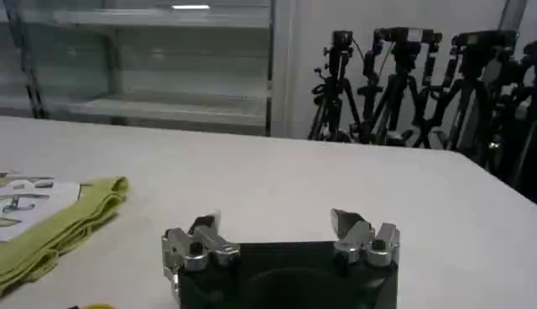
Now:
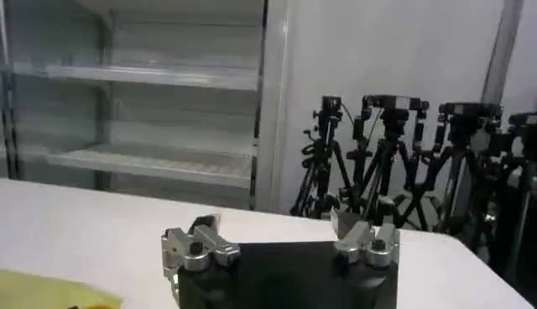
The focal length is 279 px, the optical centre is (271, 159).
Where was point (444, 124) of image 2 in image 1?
[456, 57]
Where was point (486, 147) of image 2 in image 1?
[497, 76]
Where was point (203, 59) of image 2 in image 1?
out of view
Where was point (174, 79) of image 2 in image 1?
[184, 20]
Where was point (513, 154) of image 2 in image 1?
[523, 84]
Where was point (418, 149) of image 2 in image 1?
[428, 85]
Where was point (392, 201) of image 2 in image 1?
[400, 136]
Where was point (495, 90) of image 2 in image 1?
[514, 16]
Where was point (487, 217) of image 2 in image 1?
[492, 144]
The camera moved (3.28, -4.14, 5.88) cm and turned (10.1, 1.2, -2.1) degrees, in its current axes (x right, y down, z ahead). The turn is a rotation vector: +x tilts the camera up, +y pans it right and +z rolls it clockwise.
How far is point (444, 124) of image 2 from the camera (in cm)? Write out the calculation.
In image 1: (456, 57)
Lens distortion: small
With the camera's turn undone = (456, 57) rotated by (-10.1, -1.2, 2.1) degrees = (442, 117)
Disparity in y = 117 - 124 = -7 px, too small to triangulate
Depth ~ 123.0 cm
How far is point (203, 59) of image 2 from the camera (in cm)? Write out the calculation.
In image 1: out of view, so can't triangulate
Depth ~ 137.3 cm
